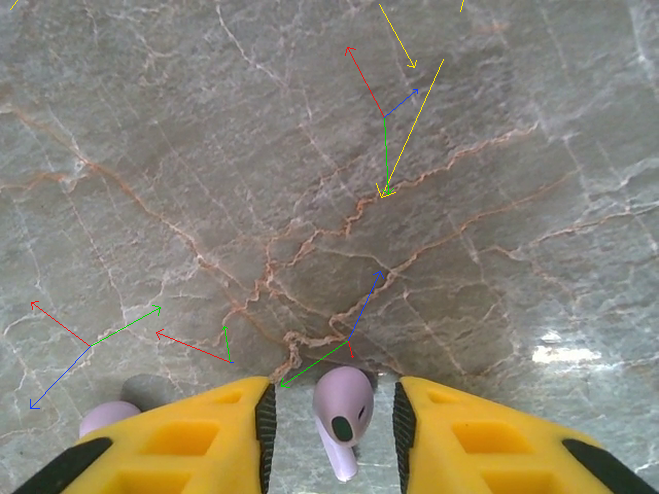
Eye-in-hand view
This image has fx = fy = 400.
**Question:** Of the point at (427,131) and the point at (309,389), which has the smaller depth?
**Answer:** The nearer one is the point at (427,131).

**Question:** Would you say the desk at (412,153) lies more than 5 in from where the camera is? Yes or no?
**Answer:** no

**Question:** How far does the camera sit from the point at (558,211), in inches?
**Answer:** It's 3.0 in away.

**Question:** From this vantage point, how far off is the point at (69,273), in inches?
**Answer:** 4.1 in.

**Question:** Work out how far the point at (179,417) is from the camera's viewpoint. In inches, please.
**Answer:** 2.8 in.

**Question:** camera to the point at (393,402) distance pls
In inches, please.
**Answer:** About 3.6 in.

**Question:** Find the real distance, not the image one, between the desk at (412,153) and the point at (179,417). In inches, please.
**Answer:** Estimated: 2.6 in.

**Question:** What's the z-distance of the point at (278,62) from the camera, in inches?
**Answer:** 3.1 in, roughly.

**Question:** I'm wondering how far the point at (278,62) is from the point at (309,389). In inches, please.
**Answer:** It's about 2.9 in.

